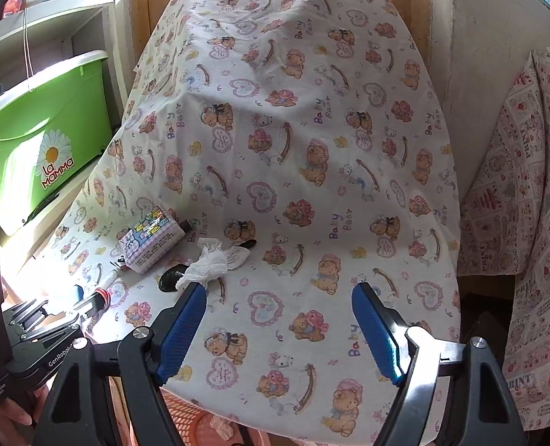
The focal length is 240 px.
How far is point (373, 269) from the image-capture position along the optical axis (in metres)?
0.227

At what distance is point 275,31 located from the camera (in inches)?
8.77

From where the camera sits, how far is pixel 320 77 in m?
0.233

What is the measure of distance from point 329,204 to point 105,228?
0.326 m

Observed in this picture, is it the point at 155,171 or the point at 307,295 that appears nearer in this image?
the point at 307,295

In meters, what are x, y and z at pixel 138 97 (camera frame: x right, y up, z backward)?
(-0.262, 0.240, -0.345)

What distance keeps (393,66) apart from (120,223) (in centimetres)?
45.1

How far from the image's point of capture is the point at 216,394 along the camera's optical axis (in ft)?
0.468

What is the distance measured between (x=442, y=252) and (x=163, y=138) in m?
0.349

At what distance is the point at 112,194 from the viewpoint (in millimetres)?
297

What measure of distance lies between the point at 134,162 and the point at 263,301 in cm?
24.0

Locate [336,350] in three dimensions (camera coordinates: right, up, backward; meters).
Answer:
(0.050, -0.106, -0.168)

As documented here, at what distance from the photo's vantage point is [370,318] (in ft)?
0.285

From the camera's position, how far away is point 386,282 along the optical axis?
213mm

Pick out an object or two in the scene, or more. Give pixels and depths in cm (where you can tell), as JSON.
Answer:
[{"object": "pink mesh basket", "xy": [188, 416]}, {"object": "crumpled white tissue", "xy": [211, 262], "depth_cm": 21.9}]

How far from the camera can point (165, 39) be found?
0.294 metres

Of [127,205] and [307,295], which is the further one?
[127,205]

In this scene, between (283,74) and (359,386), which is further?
(283,74)
